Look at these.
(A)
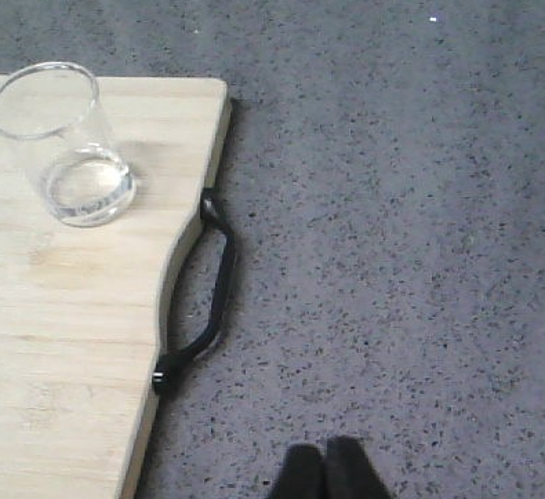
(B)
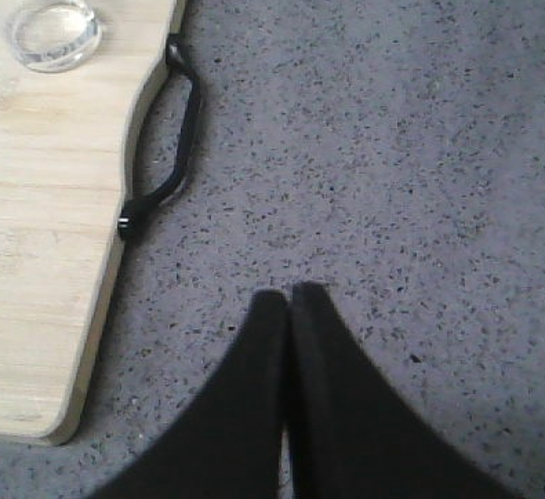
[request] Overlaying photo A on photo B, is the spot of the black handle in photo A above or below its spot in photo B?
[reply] below
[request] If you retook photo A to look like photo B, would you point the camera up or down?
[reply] down
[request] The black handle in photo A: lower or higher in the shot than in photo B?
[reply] lower
